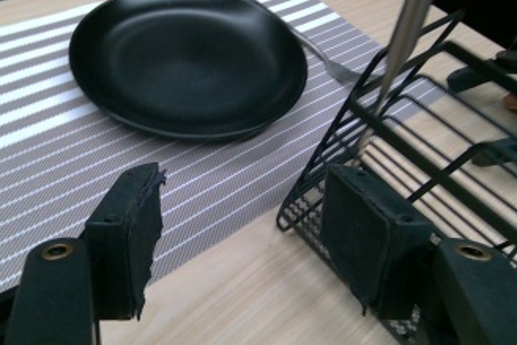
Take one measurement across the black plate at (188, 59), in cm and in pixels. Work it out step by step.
Real span ≈ 20.7 cm
Opposite edges: (70, 63), (306, 63)
Apparent span = 306 - 70 = 236 px
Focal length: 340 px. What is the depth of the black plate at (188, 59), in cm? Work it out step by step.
Depth = focal length * real span / apparent span = 340 * 20.7 / 236 = 29.8 cm
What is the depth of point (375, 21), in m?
0.42
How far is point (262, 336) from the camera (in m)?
0.21
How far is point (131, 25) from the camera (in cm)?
33.8
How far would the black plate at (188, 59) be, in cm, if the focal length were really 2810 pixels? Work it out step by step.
Depth = focal length * real span / apparent span = 2810 * 20.7 / 236 = 246.5 cm
